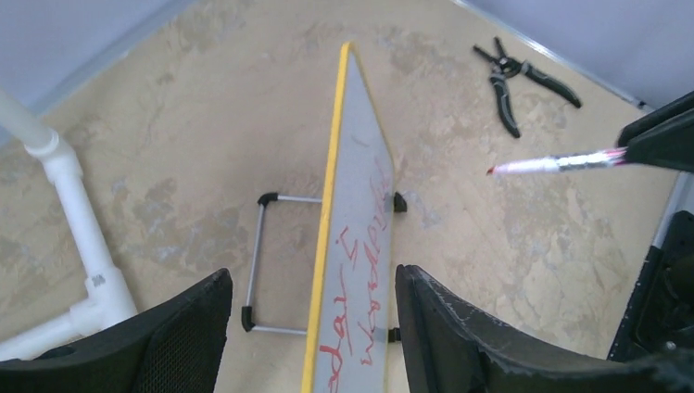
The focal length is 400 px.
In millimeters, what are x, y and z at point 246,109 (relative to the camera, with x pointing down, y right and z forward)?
(-111, -129, 515)

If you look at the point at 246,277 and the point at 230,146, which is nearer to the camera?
the point at 246,277

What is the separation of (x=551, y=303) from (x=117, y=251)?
0.49 metres

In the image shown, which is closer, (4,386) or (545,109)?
(4,386)

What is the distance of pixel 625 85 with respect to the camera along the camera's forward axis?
63.6 cm

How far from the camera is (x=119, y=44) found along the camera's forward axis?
54.2 centimetres

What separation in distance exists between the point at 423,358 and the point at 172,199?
419 mm

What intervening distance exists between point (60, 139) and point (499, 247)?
51.0 cm

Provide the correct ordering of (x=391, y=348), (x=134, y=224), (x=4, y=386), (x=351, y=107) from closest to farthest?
(x=4, y=386)
(x=351, y=107)
(x=391, y=348)
(x=134, y=224)

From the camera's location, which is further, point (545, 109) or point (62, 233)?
point (545, 109)

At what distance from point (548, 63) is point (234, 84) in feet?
1.53

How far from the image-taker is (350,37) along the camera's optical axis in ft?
1.92

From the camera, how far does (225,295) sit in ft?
0.38

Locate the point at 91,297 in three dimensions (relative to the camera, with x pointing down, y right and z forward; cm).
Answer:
(9.7, -24.7, 37.4)

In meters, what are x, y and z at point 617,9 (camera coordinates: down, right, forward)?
(-0.263, 0.382, 0.568)

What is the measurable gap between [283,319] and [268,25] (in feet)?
1.35

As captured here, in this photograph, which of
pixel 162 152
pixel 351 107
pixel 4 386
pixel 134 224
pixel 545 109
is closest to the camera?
pixel 4 386

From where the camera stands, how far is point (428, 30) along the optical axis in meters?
0.61

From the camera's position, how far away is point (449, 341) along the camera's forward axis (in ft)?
0.28

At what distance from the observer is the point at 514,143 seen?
1.775ft

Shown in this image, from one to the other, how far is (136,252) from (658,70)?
75.2cm

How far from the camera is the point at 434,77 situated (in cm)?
57.3

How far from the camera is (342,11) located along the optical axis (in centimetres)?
60.6
